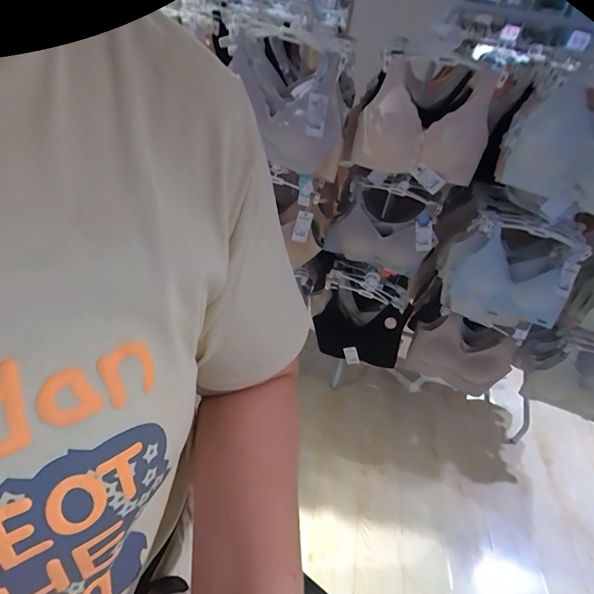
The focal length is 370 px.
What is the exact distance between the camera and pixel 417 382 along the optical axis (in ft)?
6.243

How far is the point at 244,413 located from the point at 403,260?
0.993 m

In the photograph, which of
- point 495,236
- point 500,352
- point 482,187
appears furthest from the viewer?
point 500,352

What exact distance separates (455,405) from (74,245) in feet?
6.454

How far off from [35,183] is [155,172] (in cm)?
4.5

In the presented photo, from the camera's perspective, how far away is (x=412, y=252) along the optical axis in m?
1.162

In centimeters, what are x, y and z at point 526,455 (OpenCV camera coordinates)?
(100.9, 69.8, 160.5)

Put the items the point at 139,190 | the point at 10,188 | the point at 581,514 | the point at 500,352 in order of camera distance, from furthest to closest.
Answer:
the point at 581,514, the point at 500,352, the point at 139,190, the point at 10,188

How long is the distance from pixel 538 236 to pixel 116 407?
116.5 centimetres

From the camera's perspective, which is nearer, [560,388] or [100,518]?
[100,518]

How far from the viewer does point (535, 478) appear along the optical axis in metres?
1.522

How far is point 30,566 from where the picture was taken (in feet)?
0.495

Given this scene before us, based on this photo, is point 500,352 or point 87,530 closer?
point 87,530

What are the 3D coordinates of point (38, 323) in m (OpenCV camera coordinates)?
(-0.100, 0.010, 0.141)

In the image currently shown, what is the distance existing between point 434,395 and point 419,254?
0.985 meters

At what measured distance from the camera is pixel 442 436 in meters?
1.662

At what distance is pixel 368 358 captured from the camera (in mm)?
1426

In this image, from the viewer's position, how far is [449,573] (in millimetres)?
1231

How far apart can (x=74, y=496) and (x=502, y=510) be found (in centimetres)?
170.2

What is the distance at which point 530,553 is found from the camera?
1301 mm

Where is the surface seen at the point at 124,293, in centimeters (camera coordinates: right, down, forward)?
(-7.4, -0.1, 15.7)

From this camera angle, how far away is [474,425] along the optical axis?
5.663 feet

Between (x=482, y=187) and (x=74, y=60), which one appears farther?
(x=482, y=187)
